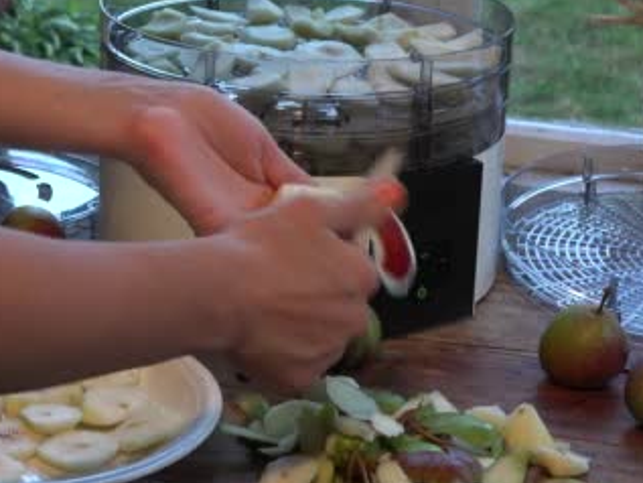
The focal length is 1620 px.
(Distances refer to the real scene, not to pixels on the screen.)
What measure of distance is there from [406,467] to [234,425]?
17 centimetres

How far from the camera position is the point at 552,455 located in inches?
49.1

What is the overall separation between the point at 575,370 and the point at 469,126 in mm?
248

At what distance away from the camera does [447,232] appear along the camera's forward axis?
1.46 metres

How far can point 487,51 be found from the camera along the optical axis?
58.7 inches

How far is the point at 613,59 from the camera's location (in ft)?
6.18

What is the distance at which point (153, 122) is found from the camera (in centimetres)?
108

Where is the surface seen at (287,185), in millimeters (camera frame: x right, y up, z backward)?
(-23, 37, -1087)

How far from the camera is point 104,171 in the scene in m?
1.46

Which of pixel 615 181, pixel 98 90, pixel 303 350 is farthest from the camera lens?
pixel 615 181

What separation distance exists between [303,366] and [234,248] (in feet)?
0.30

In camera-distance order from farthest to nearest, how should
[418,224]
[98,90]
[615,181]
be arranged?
[615,181], [418,224], [98,90]

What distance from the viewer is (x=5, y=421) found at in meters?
1.27

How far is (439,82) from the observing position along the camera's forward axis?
1.44 m

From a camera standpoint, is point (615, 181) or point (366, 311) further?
point (615, 181)

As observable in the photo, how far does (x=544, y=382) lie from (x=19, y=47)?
891 millimetres

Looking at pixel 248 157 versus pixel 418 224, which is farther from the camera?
pixel 418 224

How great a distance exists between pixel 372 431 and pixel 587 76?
2.60 ft

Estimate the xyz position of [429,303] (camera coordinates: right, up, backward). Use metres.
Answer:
(0.10, -0.06, -1.49)

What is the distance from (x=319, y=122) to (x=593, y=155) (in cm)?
44

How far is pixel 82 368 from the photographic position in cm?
85

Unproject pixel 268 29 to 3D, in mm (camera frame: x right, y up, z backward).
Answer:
(-50, 201, -1536)

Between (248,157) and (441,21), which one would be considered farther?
(441,21)
